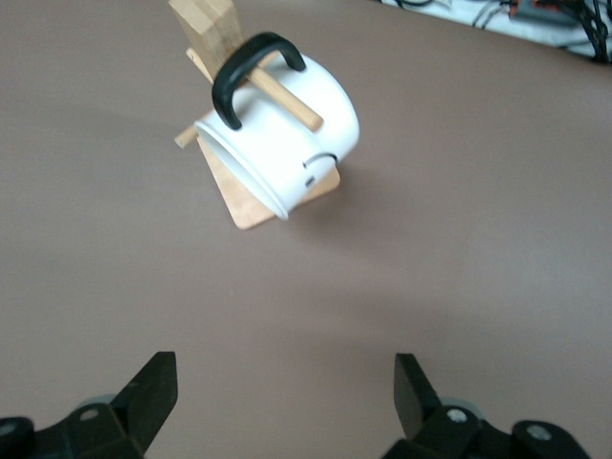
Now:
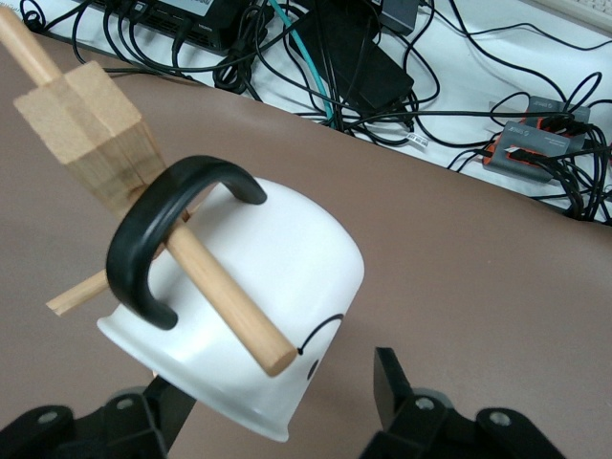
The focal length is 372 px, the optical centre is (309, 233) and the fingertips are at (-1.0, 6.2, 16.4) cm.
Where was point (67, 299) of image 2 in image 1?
[185, 136]
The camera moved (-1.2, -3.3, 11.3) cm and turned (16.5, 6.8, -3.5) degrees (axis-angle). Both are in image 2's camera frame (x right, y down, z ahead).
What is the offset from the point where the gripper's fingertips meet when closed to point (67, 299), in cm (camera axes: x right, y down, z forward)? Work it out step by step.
In image 1: (185, 136)
Lens distortion: small
With the camera's turn undone = (185, 136) rotated by (-16.5, -6.8, 3.5) degrees = (142, 235)
Parallax in x = 142 - 67 = 75 px
Pixels from centre = 142 - 309 = -167 px
Depth = (focal length × move right - pixels from centre × move ahead) / parallax = (372 × (-1.2) - (-167) × 11.3) / 75 = (-446.4 - (-1887.1)) / 75 = 1440.7 / 75 = 19.2 cm
Right of the camera = (x - centre x) × depth / focal length = (67 - 309) × 19.2 / 372 = -12.5 cm
Down from the camera = (y - centre y) × depth / focal length = (299 - 233) × 19.2 / 372 = 3.4 cm
From the fingertips = (right, down, depth) - fingertips = (-12.5, 3.4, 19.2) - (-1.0, 6.2, 16.4) = (-11.5, -2.8, 2.8) cm
Between the fingers? no
